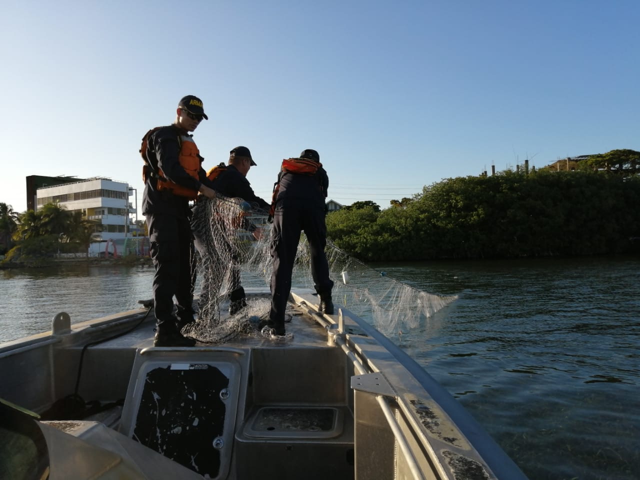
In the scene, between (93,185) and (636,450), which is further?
(93,185)

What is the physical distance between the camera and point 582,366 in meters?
6.30

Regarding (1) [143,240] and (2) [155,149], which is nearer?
(2) [155,149]

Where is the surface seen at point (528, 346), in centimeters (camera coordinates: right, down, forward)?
(349, 178, 757)

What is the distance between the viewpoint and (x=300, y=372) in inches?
115

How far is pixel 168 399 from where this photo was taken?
2477 millimetres

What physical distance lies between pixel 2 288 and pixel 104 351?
28.8 metres

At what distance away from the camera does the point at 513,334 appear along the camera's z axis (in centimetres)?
859

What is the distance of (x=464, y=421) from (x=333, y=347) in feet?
3.47

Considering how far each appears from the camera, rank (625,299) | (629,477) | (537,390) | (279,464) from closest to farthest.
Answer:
1. (279,464)
2. (629,477)
3. (537,390)
4. (625,299)

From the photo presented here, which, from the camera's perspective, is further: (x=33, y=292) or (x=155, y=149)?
(x=33, y=292)

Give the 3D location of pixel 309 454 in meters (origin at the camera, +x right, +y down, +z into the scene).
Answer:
(-0.05, 1.13, 2.38)

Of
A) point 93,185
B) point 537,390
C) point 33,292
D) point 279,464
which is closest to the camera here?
point 279,464

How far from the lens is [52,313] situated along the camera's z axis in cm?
1578

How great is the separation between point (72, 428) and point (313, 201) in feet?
9.13

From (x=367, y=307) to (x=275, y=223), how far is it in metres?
7.77

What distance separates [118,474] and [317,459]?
1.39 m

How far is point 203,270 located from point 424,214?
39616 mm

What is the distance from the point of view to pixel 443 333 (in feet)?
27.8

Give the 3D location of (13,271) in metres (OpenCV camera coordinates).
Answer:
(-29.99, 3.10, 44.19)

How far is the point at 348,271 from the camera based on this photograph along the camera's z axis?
8.47 metres

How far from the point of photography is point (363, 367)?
235cm

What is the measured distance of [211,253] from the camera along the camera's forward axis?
399cm
